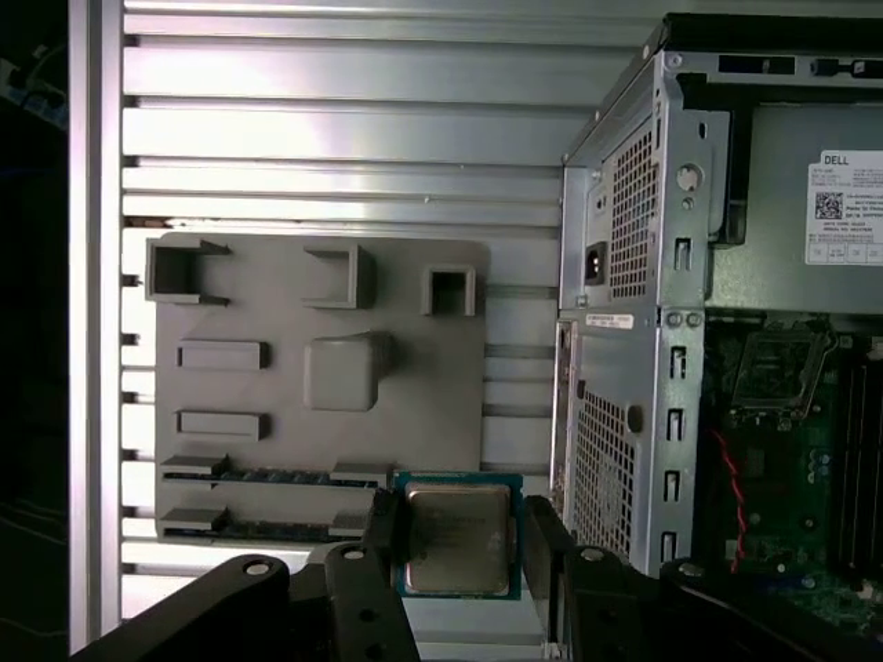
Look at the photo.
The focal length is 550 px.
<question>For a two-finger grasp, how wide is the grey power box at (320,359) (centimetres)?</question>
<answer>21.7 centimetres</answer>
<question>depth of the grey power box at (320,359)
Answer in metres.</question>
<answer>0.220 metres</answer>
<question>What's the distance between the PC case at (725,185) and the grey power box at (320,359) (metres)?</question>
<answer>0.163 metres</answer>
